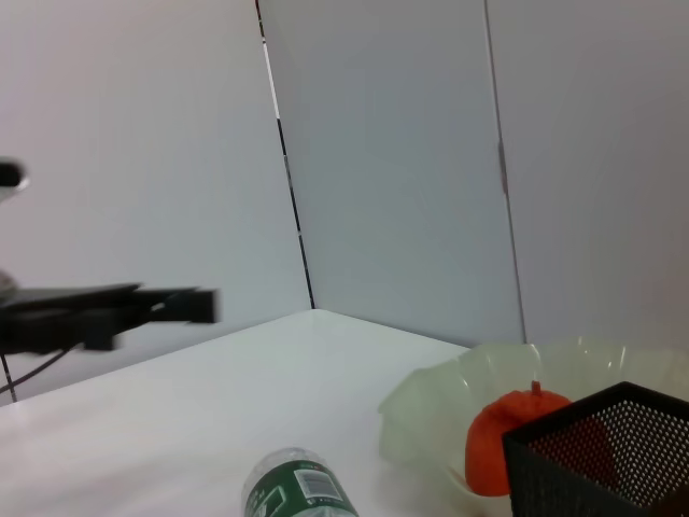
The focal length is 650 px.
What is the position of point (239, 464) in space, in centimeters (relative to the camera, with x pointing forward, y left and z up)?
(51.9, 8.9, -16.2)

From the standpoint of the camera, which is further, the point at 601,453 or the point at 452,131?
the point at 452,131

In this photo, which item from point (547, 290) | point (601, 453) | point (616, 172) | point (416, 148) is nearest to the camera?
point (601, 453)

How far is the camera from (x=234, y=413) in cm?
62.4

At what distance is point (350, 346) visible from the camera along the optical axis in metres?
0.765

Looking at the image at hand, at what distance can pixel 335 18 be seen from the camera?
2.477 feet

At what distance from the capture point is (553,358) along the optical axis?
1.655 ft

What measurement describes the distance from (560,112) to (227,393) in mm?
418

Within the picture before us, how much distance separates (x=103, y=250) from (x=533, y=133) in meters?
0.539

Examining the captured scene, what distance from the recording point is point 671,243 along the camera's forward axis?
1.576 ft

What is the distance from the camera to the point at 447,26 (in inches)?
24.14

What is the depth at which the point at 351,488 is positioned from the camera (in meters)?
0.457

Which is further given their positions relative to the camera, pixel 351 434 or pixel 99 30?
pixel 99 30

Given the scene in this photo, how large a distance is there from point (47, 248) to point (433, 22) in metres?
0.515

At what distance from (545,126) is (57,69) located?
56.7 cm

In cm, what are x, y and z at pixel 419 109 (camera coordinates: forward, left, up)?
(67.3, -7.0, 15.6)

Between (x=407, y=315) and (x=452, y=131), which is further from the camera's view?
(x=407, y=315)

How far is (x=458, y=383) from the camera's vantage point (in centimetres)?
49.7

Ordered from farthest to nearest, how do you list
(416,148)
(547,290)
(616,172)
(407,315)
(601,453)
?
(407,315) > (416,148) > (547,290) > (616,172) > (601,453)

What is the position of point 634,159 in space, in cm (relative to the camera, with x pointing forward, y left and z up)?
(48.8, -21.0, 7.4)

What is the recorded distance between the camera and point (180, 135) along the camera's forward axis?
85.0 cm

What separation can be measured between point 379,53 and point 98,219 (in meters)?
0.398

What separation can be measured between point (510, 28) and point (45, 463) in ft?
1.807
